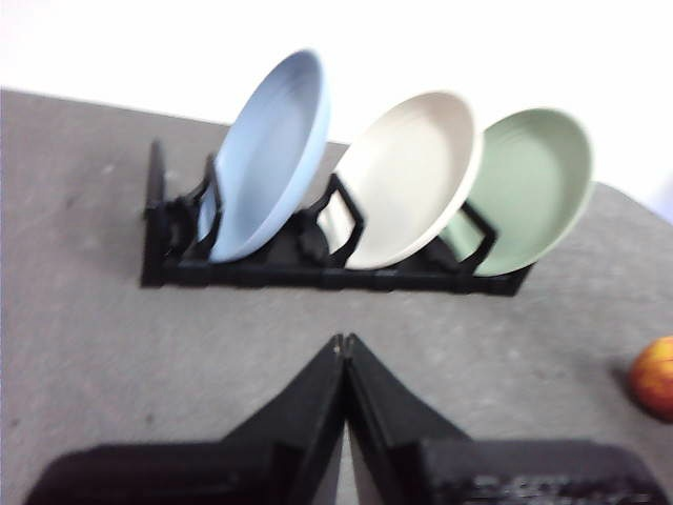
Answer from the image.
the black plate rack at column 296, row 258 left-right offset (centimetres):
left by 4.9
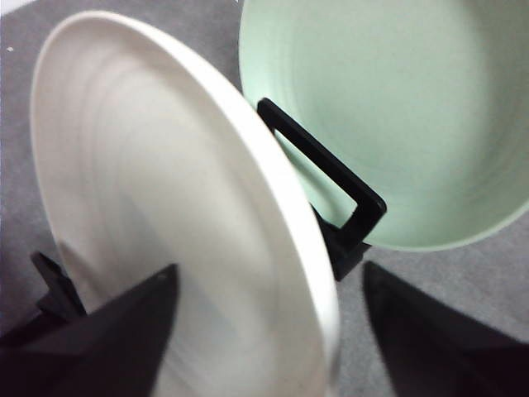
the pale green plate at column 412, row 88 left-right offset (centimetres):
right by 8.0
